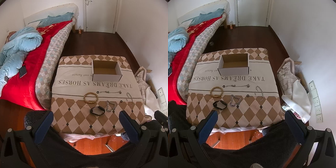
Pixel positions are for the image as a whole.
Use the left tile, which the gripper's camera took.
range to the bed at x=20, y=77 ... 0.466 m
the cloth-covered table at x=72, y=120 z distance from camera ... 0.375 m
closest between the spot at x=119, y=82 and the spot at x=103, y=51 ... the spot at x=119, y=82
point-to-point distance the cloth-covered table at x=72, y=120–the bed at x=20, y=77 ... 0.498 m
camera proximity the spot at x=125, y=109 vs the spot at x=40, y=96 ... the spot at x=125, y=109
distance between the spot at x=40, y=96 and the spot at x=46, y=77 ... 0.148 m
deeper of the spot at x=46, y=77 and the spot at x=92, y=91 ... the spot at x=46, y=77
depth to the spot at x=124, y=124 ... 0.089 m
